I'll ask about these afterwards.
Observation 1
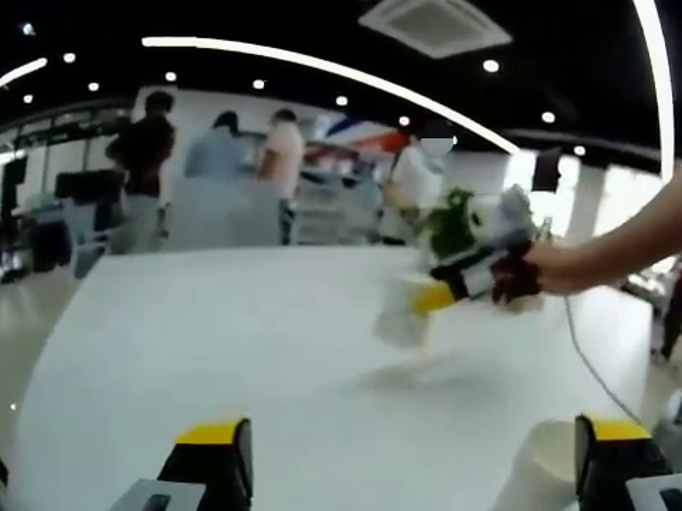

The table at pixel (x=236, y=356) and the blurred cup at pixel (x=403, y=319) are 26.4 centimeters apart.
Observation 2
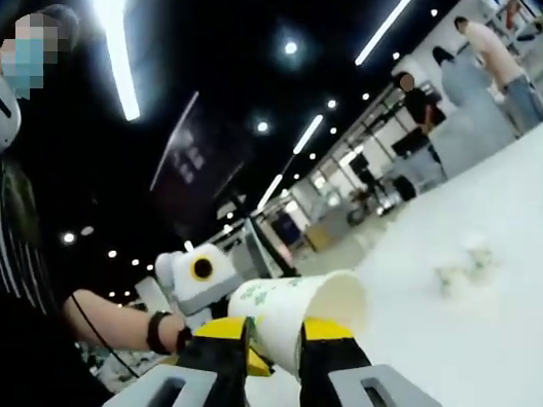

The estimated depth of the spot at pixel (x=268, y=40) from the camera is 227.0 centimeters.
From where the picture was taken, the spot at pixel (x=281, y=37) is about 231.3 centimeters away.
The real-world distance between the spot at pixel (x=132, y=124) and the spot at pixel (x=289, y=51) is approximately 202.1 centimeters.
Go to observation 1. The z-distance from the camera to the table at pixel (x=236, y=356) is 42.8 centimeters.
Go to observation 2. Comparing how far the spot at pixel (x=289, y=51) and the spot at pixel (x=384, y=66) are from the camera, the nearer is the spot at pixel (x=289, y=51).
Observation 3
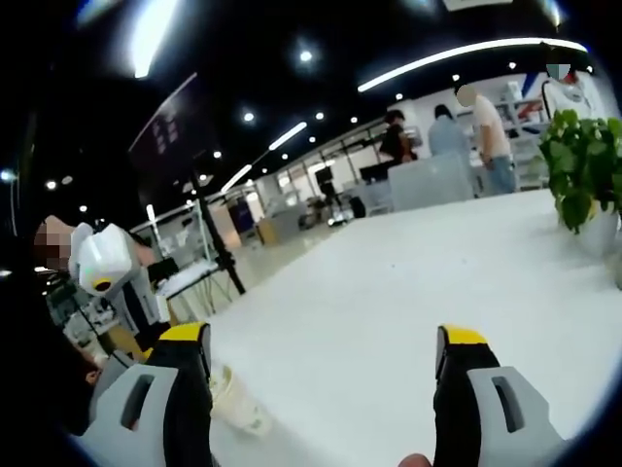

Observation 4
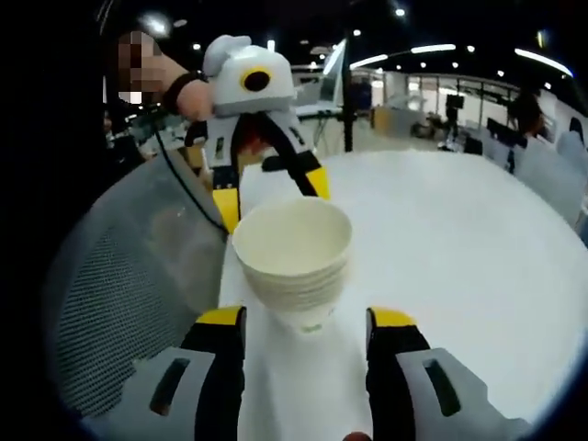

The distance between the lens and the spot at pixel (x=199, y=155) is 174.6 centimeters.
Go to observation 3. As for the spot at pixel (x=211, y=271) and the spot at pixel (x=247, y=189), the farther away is the spot at pixel (x=247, y=189).
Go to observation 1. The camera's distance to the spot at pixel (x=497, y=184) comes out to 536.3 centimeters.
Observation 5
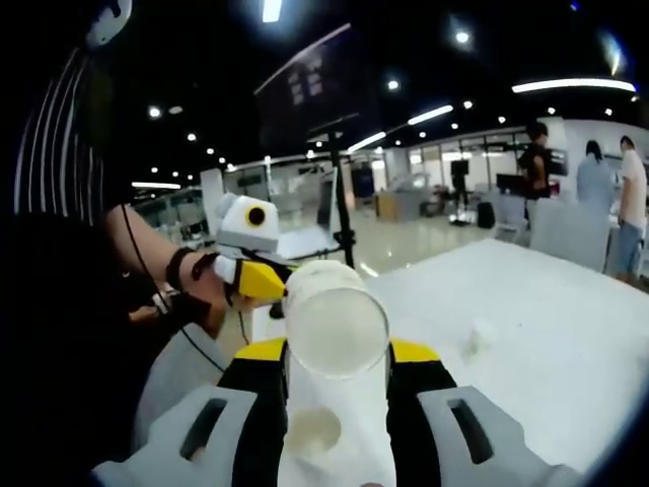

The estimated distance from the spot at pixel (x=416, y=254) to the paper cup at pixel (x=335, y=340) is 345.0 centimeters.
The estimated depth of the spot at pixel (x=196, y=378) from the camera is 26.0 centimeters.
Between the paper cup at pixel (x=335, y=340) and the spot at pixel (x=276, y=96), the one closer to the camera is the paper cup at pixel (x=335, y=340).
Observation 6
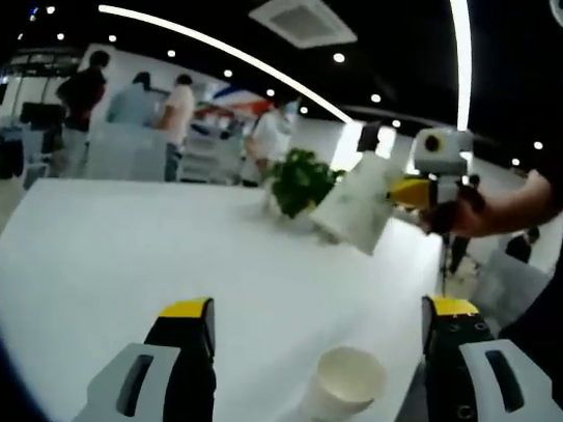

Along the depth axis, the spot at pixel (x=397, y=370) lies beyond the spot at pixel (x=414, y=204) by 8.5 centimeters.
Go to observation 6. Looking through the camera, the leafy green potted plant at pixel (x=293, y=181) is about 79.1 centimeters away.
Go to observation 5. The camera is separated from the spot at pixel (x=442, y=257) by 85.8 centimeters.
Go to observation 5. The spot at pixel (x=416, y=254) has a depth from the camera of 329.3 centimeters.
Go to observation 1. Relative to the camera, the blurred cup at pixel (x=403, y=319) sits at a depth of 35.1 centimeters.
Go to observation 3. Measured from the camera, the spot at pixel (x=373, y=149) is 578.9 centimeters away.
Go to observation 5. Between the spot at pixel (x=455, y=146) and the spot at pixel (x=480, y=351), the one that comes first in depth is the spot at pixel (x=480, y=351).
